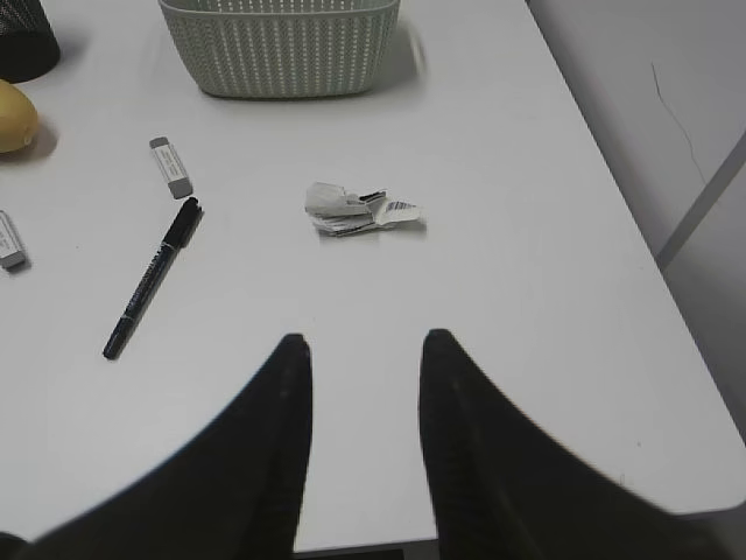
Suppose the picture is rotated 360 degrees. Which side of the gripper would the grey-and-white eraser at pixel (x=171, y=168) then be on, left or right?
Left

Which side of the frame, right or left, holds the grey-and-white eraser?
Left

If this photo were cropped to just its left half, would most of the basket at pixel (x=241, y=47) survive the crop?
Yes

